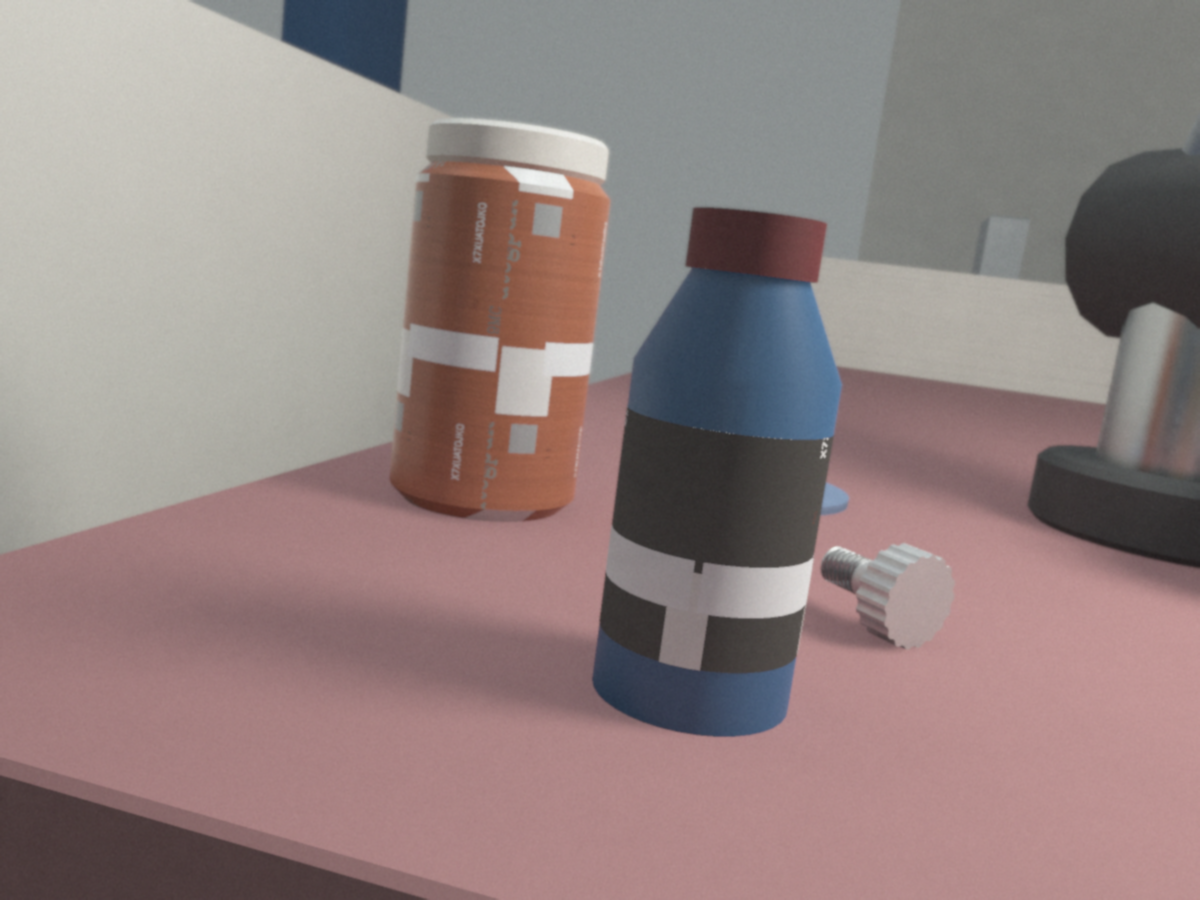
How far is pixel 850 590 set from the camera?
31.2 centimetres

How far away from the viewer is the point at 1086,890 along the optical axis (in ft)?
0.592

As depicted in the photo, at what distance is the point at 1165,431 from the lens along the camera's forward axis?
470mm

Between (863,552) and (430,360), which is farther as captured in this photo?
(863,552)

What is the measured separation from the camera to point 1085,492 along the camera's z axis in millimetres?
473

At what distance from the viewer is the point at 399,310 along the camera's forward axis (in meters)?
1.082

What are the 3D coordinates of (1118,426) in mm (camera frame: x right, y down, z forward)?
(251, -11, 491)

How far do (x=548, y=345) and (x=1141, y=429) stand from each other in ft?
0.977

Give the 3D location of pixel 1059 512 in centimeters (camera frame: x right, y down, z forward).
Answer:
(22.1, 3.0, 48.7)

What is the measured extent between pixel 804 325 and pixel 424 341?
188mm

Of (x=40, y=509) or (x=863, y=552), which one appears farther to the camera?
(x=40, y=509)

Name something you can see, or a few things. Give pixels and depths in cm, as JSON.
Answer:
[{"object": "bolt", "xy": [895, 591], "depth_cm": 28.7}]

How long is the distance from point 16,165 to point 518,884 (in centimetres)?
57.7

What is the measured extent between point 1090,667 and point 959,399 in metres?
0.922

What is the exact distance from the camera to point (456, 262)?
35.8 cm

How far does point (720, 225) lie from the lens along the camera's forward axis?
8.46 inches

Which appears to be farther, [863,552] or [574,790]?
[863,552]

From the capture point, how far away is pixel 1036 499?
0.509 metres
